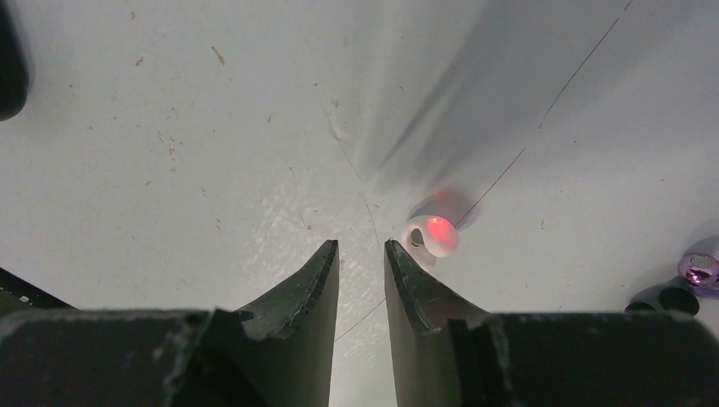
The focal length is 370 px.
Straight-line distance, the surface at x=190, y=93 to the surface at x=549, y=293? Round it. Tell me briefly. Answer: Best guess: 18 centimeters.
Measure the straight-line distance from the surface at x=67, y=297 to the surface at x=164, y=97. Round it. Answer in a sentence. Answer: I get 21 centimeters.
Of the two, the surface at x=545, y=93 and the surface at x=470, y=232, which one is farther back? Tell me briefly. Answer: The surface at x=470, y=232, I'd say.
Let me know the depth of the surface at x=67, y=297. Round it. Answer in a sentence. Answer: It's about 27 centimeters away.
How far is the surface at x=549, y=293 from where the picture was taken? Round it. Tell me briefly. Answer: 17 centimeters or so.
